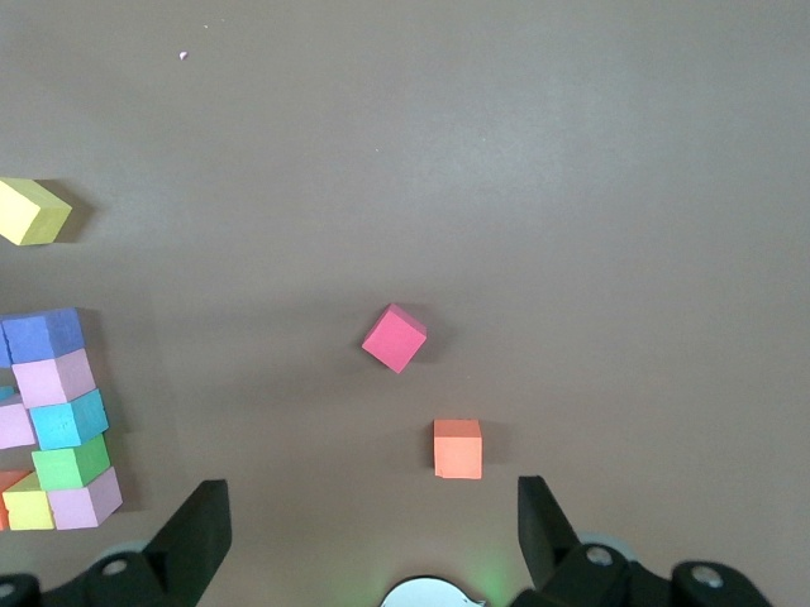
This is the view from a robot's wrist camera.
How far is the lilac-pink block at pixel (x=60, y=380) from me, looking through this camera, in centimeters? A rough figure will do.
64 centimeters.
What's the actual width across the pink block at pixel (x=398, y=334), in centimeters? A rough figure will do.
6 centimeters.
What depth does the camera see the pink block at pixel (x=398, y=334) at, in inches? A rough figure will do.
24 inches.
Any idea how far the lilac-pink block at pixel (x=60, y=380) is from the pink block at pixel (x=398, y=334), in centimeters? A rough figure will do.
45 centimeters.
